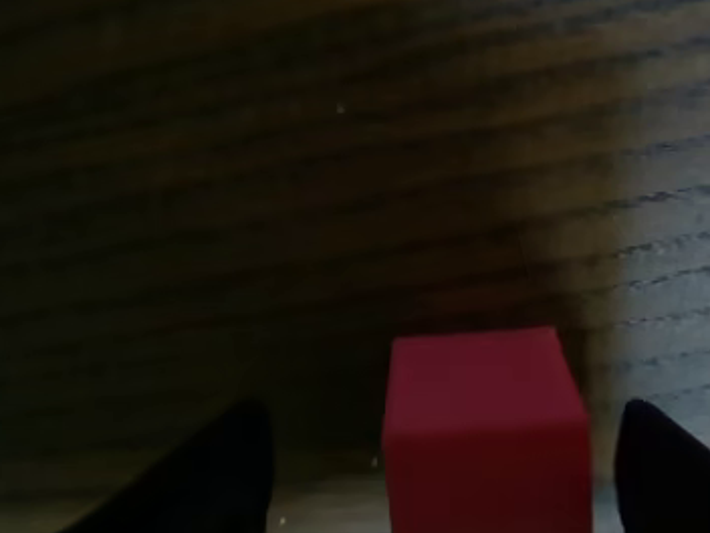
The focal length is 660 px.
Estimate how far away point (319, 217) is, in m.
0.099
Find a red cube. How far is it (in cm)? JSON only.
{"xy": [487, 418], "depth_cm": 8.1}
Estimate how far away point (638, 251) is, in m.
0.102
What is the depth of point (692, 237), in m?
0.103
